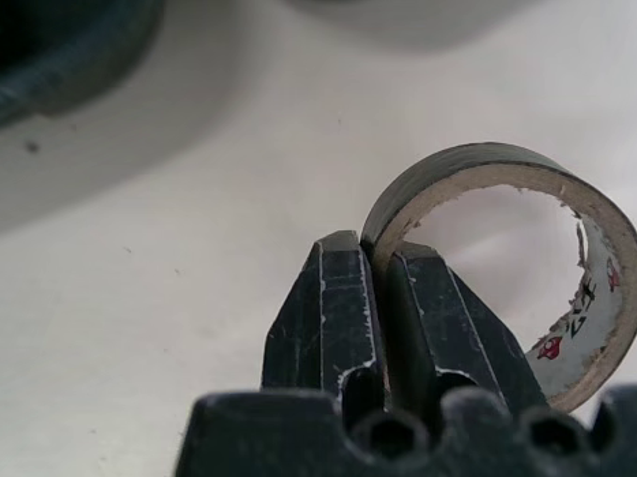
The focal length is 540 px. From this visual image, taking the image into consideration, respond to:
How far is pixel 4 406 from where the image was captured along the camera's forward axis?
0.117 meters

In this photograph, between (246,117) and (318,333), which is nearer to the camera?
(318,333)

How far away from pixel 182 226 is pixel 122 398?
0.041 metres

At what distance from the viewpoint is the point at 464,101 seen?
0.441 feet

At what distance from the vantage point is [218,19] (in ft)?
0.406

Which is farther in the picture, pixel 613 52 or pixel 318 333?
pixel 613 52

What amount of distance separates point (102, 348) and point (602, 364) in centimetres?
10.5

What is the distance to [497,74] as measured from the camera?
0.136m

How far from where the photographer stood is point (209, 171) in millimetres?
123

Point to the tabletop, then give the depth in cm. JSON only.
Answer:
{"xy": [175, 322], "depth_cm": 12.2}

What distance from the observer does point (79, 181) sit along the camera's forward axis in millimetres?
119

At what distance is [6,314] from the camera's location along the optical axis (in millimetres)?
118

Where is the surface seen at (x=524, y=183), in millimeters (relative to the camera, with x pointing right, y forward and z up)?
(36, 92, 10)

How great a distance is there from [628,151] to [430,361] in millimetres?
112

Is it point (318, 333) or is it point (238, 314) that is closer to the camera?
point (318, 333)

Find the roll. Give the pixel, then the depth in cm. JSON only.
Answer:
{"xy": [502, 172], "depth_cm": 9.0}

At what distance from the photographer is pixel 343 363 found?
6.4cm

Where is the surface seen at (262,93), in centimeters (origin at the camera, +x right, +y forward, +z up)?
(-1.3, 12.5, 3.4)

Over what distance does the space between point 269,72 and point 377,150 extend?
0.102ft
